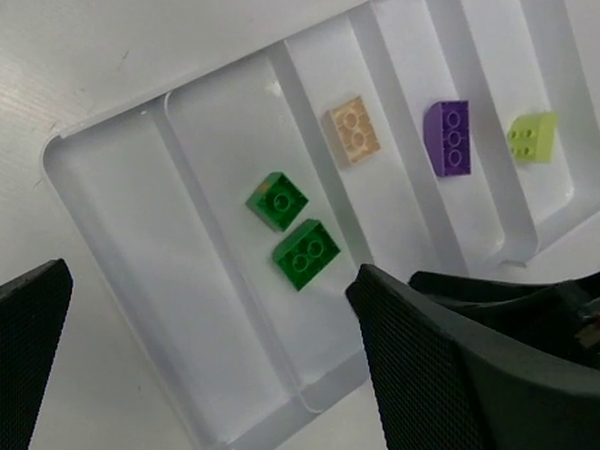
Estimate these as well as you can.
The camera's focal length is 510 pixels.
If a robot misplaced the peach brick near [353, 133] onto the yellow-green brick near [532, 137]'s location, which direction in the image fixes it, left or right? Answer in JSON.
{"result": "left"}
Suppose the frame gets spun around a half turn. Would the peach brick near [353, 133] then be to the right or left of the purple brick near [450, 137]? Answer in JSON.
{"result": "right"}
